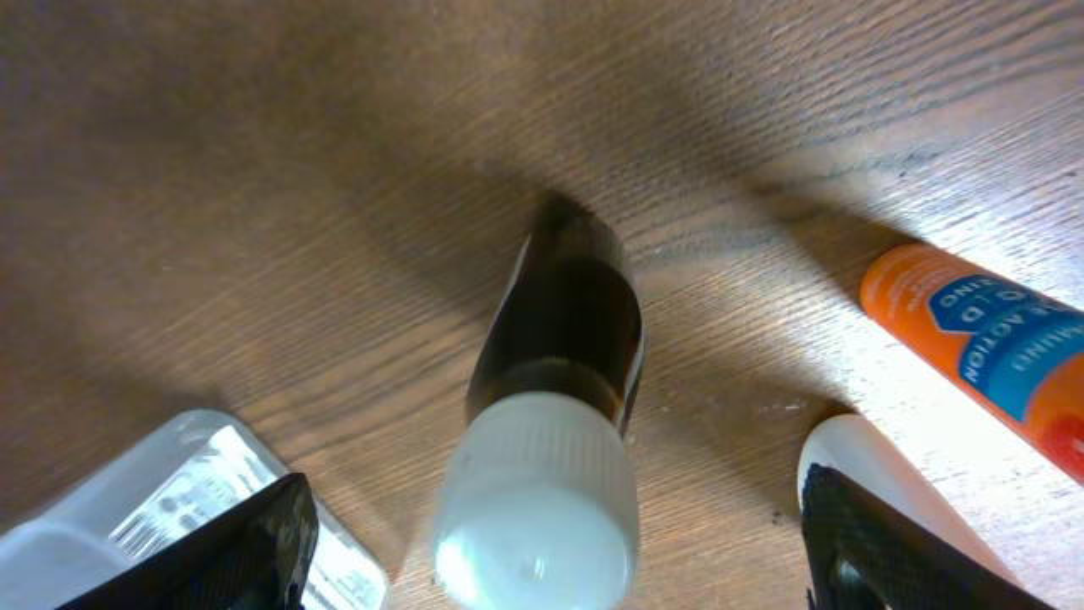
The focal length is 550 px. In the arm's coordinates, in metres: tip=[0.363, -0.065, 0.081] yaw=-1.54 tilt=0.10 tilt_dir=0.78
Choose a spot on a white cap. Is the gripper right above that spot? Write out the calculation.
White cap: at (536, 549)
Spot straight below the gripper: (535, 504)
Error right in the image ≈ 0.001 m
Error up in the image ≈ 0.010 m, after correcting for the viewing angle (in raw pixels, the point is below the landing spot)
Image right, in the arm's axes = (cos(yaw), sin(yaw)) = (cos(-1.54), sin(-1.54)) = (0.031, -1.000)
Image up, in the arm's axes = (-sin(yaw), cos(yaw)) = (1.000, 0.031)
Move = error right · image right + error up · image up = 0.001 · (0.031, -1.000) + 0.010 · (1.000, 0.031) = (0.010, -0.001) m
New position = tip + move = (0.363, -0.065) + (0.010, -0.001) = (0.373, -0.066) m
Distance to move = √(0.010² + (-0.001)²) = 0.010 m
Lined up (within 0.02 m)? 0.010 < 0.02, so yes
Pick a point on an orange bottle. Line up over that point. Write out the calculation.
Orange bottle: at (995, 332)
Spot straight below the gripper: (535, 504)
Error right in the image ≈ 0.097 m
Error up in the image ≈ 0.019 m
Image right, in the arm's axes = (cos(yaw), sin(yaw)) = (cos(-1.54), sin(-1.54)) = (0.031, -1.000)
Image up, in the arm's axes = (-sin(yaw), cos(yaw)) = (1.000, 0.031)
Move = error right · image right + error up · image up = 0.097 · (0.031, -1.000) + 0.019 · (1.000, 0.031) = (0.022, -0.096) m
New position = tip + move = (0.363, -0.065) + (0.022, -0.096) = (0.385, -0.161) m
Distance to move = √(0.022² + (-0.096)²) = 0.098 m
Lined up to begin with (within 0.02 m)? 0.098 ≥ 0.02, so no
